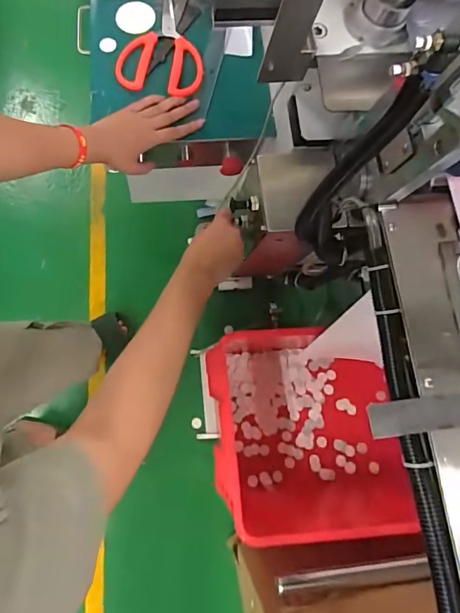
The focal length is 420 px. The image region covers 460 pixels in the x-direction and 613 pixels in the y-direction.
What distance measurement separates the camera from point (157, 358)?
45.1 centimetres

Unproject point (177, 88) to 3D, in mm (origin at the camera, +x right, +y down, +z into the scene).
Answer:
(-80, -332, 584)

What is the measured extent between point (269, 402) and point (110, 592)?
2.287 ft

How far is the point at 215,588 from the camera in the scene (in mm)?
1329

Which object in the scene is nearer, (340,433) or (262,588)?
(262,588)

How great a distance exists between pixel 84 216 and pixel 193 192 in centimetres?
55.0

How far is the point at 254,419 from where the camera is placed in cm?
132.4

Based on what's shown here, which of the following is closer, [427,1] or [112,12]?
[427,1]

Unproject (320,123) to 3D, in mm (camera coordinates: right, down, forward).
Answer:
(113, -238, 524)

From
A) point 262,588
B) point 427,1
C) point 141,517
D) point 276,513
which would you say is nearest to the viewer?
point 427,1

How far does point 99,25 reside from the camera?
589 mm

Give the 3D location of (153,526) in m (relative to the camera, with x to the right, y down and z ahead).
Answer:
(-0.246, 0.636, 1.402)

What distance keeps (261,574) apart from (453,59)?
1176mm

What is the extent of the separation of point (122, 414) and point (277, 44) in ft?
1.351

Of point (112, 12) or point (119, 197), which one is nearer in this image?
point (112, 12)

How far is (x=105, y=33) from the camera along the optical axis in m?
0.592

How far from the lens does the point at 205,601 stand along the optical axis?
1.321 metres

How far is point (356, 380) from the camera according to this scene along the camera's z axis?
1380mm

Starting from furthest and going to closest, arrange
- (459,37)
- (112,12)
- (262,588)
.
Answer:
1. (262,588)
2. (112,12)
3. (459,37)

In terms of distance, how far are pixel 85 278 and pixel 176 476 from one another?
2.244 ft

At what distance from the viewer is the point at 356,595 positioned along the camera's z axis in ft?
2.953

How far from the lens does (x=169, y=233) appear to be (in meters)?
1.374

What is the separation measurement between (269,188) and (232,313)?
61.9cm
